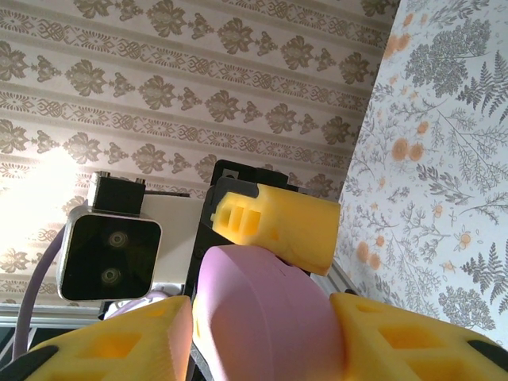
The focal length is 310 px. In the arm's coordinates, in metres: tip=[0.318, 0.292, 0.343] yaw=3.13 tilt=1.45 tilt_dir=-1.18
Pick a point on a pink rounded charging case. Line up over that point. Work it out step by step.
Pink rounded charging case: pixel (267, 327)
Spot straight below the gripper: (260, 308)
Error right in the image ~ 0.015 m
Error up in the image ~ -0.011 m
Image right, in the arm's axes = (cos(yaw), sin(yaw)) = (cos(3.13), sin(3.13)) = (-1.000, 0.012)
Image up, in the arm's axes = (-sin(yaw), cos(yaw)) = (-0.012, -1.000)
Move = error right * image right + error up * image up = 0.015 * (-1.000, 0.012) + (-0.011) * (-0.012, -1.000) = (-0.015, 0.011) m
Goal = tip + move = (0.318, 0.292) + (-0.015, 0.011) = (0.303, 0.303) m
Length of the move = sqrt((-0.015)**2 + 0.011**2) = 0.019 m
Lined up already (within 0.02 m)? 0.019 < 0.02, so yes
